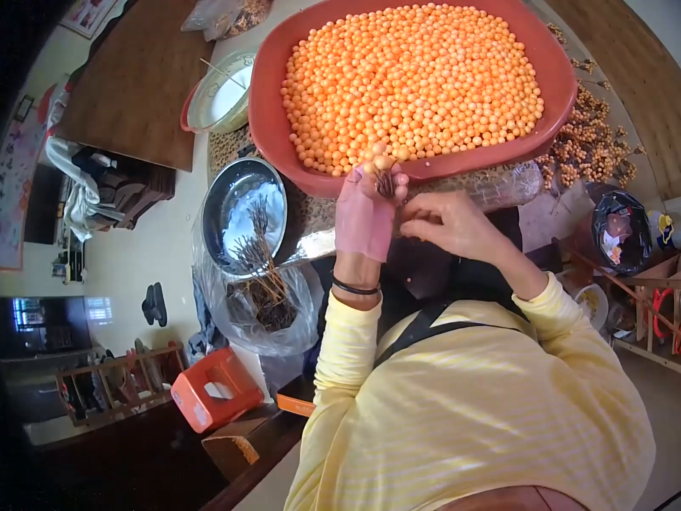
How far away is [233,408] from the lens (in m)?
0.933

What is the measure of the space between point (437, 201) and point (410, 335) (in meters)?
0.186

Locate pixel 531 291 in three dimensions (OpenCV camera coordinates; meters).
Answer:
(0.237, 0.047, 0.262)

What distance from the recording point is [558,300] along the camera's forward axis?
0.810 ft

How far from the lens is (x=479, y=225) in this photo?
0.258 meters

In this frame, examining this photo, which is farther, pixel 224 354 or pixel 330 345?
pixel 224 354

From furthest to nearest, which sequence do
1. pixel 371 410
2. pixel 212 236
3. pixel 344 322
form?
1. pixel 212 236
2. pixel 344 322
3. pixel 371 410

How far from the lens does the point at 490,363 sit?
217 millimetres

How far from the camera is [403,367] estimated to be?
0.273 meters

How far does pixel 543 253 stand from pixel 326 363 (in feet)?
2.599

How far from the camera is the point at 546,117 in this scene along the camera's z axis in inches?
10.46

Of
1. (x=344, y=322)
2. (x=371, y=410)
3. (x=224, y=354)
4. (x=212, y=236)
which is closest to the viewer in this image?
(x=371, y=410)

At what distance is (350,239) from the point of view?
284 millimetres

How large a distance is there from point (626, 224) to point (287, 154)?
885 millimetres

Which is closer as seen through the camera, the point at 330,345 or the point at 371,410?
the point at 371,410

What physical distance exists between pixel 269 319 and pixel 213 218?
0.523 metres

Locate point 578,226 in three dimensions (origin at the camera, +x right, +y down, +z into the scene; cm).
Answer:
(78.1, -10.3, 59.6)

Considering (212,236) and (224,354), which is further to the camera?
(224,354)

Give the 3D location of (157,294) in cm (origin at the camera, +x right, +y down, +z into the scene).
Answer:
(-113.2, 22.9, 129.7)

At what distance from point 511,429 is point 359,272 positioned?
225 millimetres

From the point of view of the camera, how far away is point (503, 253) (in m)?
0.260

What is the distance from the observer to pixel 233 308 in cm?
84.5

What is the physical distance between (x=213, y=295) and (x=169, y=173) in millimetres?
865
